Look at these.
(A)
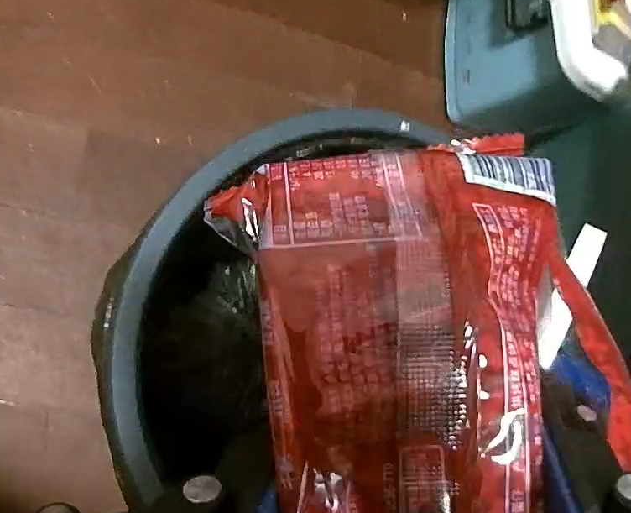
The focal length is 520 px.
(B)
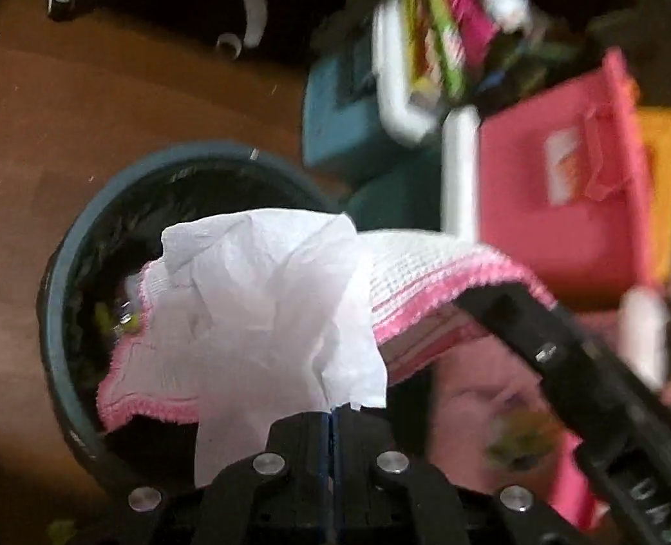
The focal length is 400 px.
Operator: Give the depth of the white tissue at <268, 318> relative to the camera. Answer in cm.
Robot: 11.7 cm
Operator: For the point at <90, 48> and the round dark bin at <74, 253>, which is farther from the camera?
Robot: The point at <90, 48>
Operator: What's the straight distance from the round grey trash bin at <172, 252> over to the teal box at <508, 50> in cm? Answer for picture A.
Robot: 49.9 cm
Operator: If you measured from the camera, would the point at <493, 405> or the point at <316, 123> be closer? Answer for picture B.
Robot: The point at <493, 405>
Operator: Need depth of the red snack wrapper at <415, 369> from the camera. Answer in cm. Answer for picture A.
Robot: 9.2 cm
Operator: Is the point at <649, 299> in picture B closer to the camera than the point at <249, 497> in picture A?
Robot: No
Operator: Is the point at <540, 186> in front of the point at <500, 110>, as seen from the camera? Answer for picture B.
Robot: Yes
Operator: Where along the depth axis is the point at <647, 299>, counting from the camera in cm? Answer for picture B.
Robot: 22.9 cm
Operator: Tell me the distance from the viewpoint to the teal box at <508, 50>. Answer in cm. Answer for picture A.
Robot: 55.0 cm
